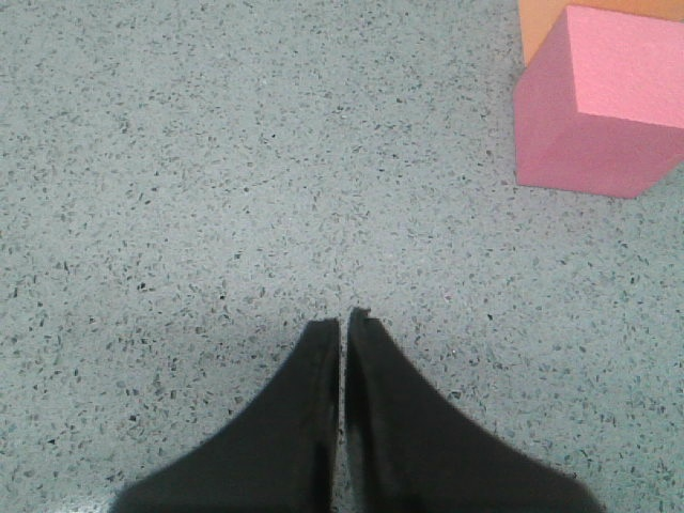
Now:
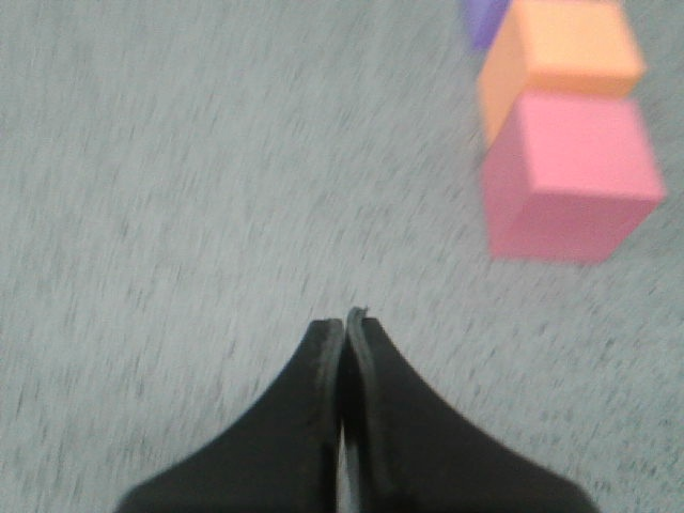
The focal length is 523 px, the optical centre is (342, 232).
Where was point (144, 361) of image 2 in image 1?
[144, 264]
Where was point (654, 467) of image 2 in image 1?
[667, 407]
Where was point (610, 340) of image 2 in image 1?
[634, 277]
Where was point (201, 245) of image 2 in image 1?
[208, 149]
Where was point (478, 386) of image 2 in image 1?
[491, 314]
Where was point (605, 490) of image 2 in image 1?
[614, 425]
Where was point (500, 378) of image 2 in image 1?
[515, 308]
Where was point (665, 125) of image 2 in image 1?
out of view
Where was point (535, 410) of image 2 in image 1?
[549, 342]
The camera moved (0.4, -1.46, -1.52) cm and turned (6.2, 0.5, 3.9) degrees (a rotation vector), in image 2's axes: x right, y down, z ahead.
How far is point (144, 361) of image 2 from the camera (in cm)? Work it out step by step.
Same point in image 1: (144, 264)
Lens distortion: small
Without the rotation = (144, 264) rotated by (-6.2, -0.5, -3.9) degrees = (141, 335)
Shift in y = 335 − 361 = -26 px
Pixels from centre = 335 − 232 = 103 px
Depth = (focal length × move down − pixels from centre × move ahead) ÷ shift = (523 × (-1.46) − 103 × (-1.52)) ÷ (-26) = (-763.58 − (-156.56)) ÷ (-26) = -607.02 ÷ (-26) = 23.3 cm
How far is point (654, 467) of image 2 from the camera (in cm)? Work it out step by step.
Same point in image 1: (667, 407)
Lens distortion: small
Without the rotation = (667, 407) rotated by (-6.2, -0.5, -3.9) degrees = (687, 448)
Shift in x = 687 − 654 = 33 px
Pixels from centre = 687 − 342 = 345 px
Depth = (focal length × move right − pixels from centre × move ahead) ÷ shift = (523 × 0.4 − 345 × (-1.52)) ÷ 33 = (209.2 − (-524.4)) ÷ 33 = 733.6 ÷ 33 = 22.2 cm
